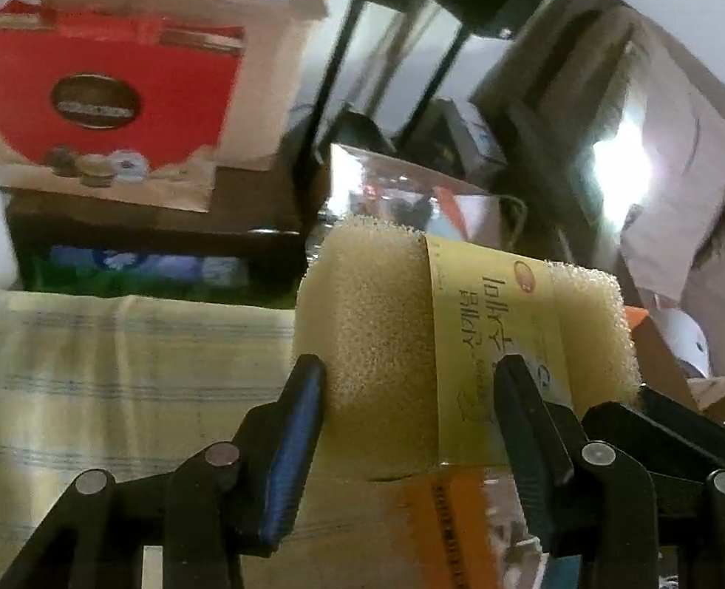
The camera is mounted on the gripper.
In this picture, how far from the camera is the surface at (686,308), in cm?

102.4

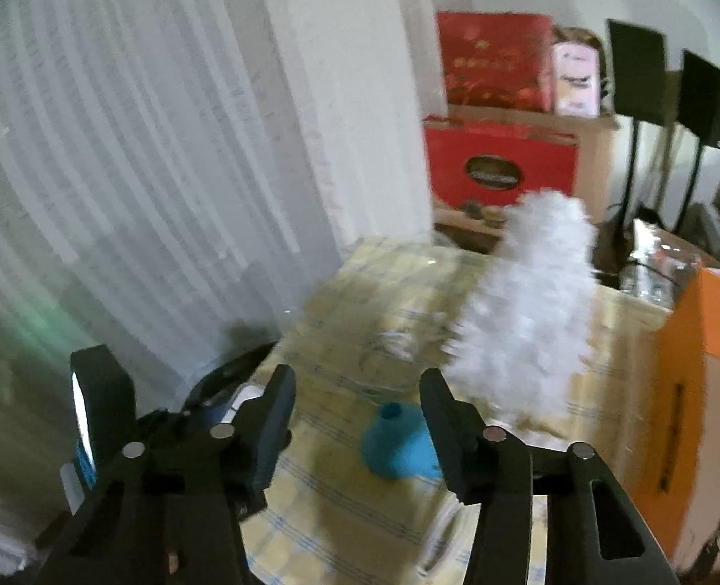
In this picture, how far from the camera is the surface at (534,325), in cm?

15.7

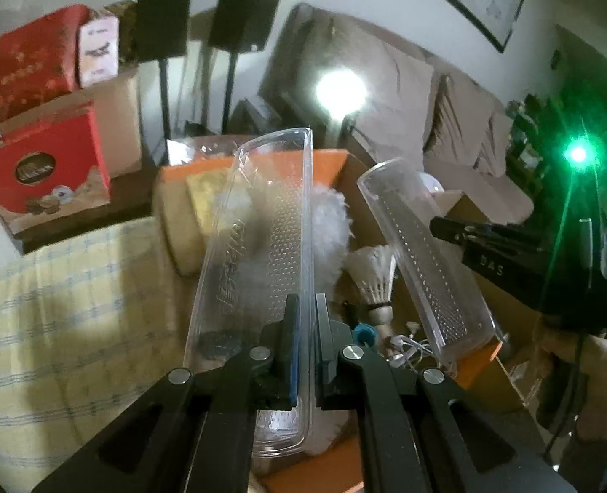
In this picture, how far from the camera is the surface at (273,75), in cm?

85.7

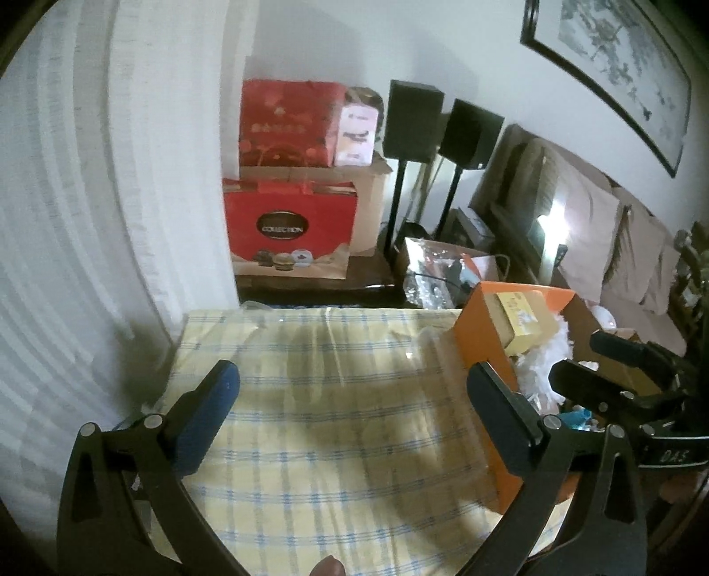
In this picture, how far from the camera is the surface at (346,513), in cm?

19.6

